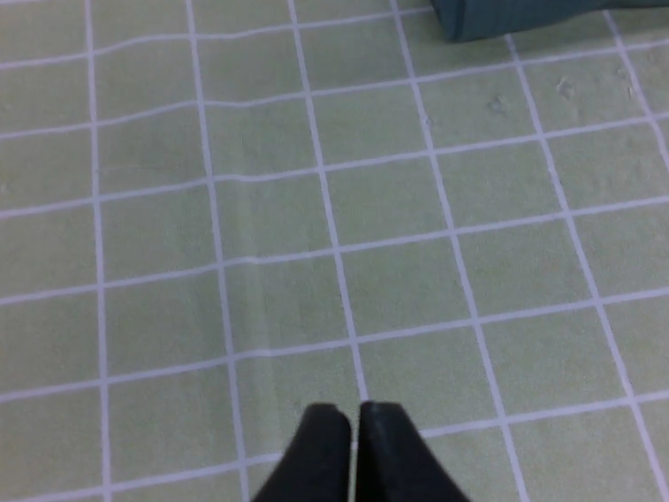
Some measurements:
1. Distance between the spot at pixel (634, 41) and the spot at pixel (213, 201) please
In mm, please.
205 millimeters.
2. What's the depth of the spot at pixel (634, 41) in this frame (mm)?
368 millimeters.
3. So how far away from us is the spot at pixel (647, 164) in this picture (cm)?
33.7 centimeters.
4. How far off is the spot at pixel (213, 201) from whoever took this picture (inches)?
13.0 inches.
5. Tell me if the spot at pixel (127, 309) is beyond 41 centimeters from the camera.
Nope.
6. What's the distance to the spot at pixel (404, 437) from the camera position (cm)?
10.1 centimeters.
